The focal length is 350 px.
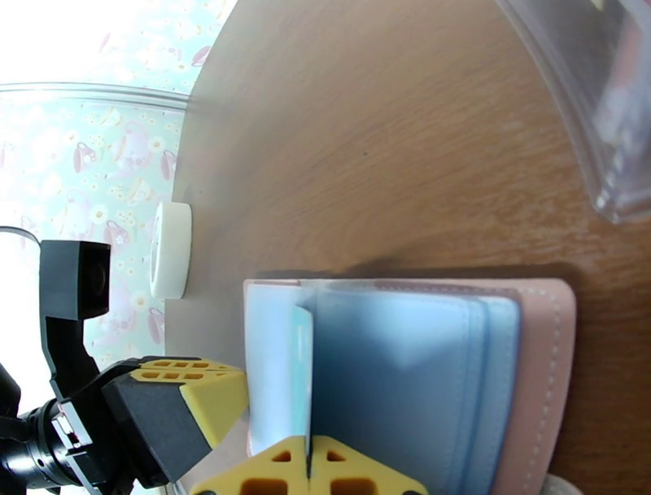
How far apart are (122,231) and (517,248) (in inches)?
25.09

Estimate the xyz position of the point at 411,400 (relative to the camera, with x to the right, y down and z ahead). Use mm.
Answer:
(22, 32, 78)

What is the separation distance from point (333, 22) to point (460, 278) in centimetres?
14.1

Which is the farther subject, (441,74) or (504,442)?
(441,74)

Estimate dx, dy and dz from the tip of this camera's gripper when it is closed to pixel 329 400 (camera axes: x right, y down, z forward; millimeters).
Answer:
(1, -6, 17)

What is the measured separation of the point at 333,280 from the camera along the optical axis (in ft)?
0.412

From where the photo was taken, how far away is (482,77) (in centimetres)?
7.2

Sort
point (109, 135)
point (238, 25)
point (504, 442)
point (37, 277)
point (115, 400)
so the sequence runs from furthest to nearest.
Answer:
point (109, 135)
point (37, 277)
point (238, 25)
point (115, 400)
point (504, 442)

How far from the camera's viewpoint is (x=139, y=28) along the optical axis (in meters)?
0.392

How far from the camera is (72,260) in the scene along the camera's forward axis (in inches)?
5.33

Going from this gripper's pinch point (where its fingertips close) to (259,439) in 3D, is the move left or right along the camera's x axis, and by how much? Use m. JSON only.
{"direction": "left", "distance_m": 0.032}

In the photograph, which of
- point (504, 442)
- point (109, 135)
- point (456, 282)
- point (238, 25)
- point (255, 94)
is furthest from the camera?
point (109, 135)

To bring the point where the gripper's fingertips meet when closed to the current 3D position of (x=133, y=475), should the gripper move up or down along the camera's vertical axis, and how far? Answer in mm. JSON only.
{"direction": "down", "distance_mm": 62}

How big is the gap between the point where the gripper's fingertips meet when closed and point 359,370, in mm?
22

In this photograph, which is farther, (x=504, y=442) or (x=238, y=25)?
(x=238, y=25)

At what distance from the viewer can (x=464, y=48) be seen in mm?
76

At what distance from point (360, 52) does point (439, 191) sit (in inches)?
3.00

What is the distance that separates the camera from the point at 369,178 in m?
0.111

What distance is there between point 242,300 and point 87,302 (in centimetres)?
9.4

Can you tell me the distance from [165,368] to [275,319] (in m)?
0.074

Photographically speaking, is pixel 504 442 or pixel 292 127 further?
pixel 292 127

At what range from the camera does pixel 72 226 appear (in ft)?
1.630

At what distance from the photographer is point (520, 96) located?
0.063 metres

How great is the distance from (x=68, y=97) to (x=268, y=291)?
0.695 metres

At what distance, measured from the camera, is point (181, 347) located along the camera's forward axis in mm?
378

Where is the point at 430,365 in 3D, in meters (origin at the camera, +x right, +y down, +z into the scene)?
(0.025, 0.022, 0.074)

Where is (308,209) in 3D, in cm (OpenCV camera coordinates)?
(-0.5, -2.5, 14.4)
